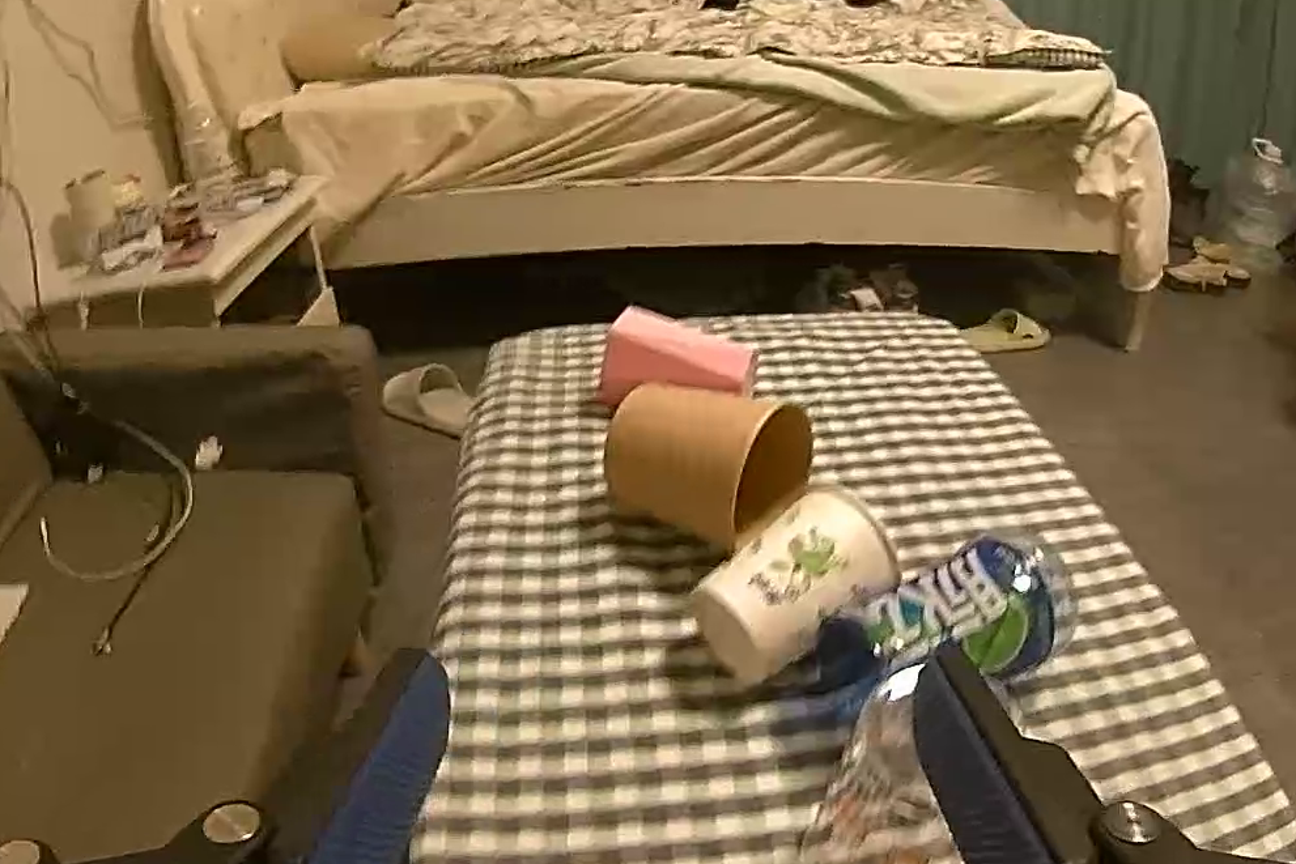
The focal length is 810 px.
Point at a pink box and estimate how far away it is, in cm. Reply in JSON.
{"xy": [646, 347], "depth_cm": 52.5}
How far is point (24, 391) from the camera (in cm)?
77.8
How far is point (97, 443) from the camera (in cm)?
83.3
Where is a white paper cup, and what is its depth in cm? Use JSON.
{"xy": [821, 553], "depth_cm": 35.5}
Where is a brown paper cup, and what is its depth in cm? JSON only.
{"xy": [712, 464], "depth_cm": 39.5}
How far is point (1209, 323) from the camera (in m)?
1.882
